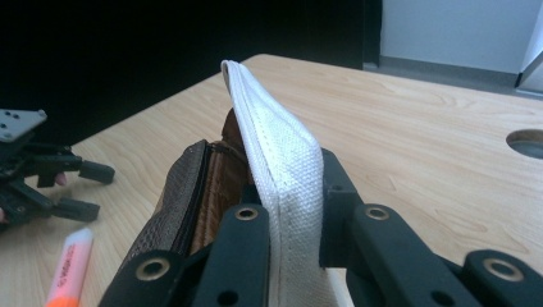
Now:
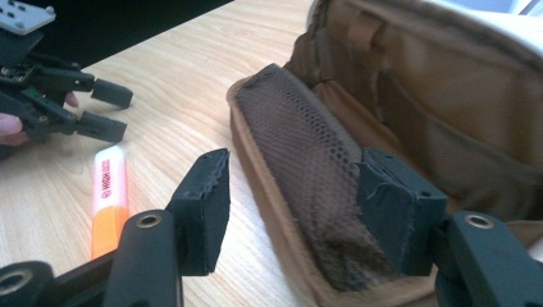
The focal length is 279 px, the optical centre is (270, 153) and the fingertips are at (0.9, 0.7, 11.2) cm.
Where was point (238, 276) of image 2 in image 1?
out of view
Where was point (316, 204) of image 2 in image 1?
out of view
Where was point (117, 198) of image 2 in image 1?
[69, 288]
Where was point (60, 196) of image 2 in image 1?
[31, 277]
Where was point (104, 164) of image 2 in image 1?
[70, 248]
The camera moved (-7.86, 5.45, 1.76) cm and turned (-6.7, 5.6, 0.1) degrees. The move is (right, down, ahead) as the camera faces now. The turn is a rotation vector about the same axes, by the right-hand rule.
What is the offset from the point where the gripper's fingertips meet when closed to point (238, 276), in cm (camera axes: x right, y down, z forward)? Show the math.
In image 1: out of view, so can't triangulate
Estimated depth ~ 17.3 cm
Right of the camera = (x - centre x) * depth / focal length = (238 - 270) * 17.3 / 279 = -2.0 cm
Down from the camera = (y - centre y) * depth / focal length = (276 - 153) * 17.3 / 279 = 7.6 cm
Offset = (right, down, depth) - fingertips = (-2.0, 7.6, 17.3) - (0.9, 0.7, 11.2) = (-2.9, 6.9, 6.1) cm
If I closed now, would that point be between the fingertips? no
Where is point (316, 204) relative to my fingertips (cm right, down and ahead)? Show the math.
In image 1: out of view, so can't triangulate
Estimated depth ~ 14.3 cm
Right of the camera = (x - centre x) * depth / focal length = (316 - 270) * 14.3 / 279 = 2.4 cm
Down from the camera = (y - centre y) * depth / focal length = (204 - 153) * 14.3 / 279 = 2.6 cm
Offset = (right, down, depth) - fingertips = (2.4, 2.6, 14.3) - (0.9, 0.7, 11.2) = (1.5, 1.9, 3.1) cm
If I closed now, would that point be between the fingertips? no
